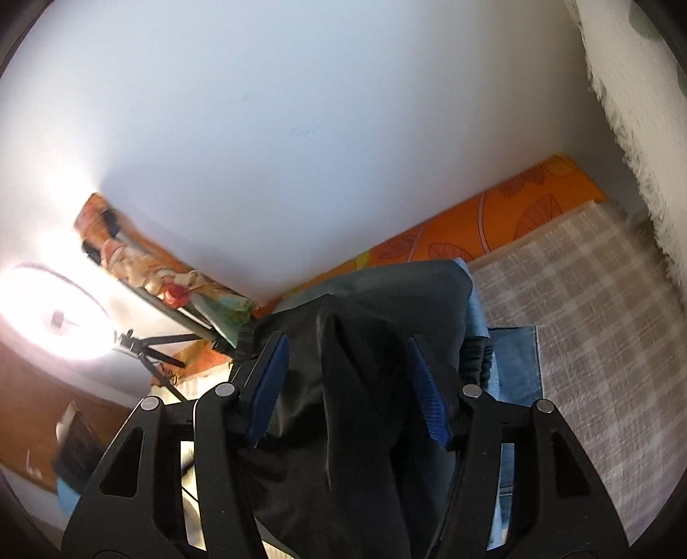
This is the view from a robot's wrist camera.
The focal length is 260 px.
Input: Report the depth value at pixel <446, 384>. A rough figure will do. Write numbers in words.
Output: Eight centimetres.
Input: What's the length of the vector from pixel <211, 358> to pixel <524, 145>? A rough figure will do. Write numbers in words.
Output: Fifty-nine centimetres.
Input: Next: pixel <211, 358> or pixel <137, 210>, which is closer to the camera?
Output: Pixel <137, 210>.
